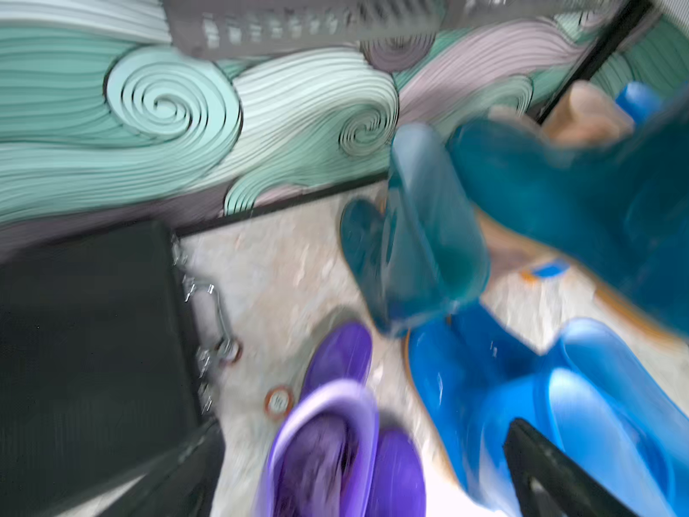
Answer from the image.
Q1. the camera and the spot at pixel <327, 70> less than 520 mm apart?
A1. yes

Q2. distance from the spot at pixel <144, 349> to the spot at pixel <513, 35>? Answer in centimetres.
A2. 69.6

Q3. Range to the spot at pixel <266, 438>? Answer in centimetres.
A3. 39.3

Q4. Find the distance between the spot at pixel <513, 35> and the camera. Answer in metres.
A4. 0.465

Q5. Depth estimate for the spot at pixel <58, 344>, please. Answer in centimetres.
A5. 36.7

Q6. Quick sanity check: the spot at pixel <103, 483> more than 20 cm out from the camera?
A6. yes

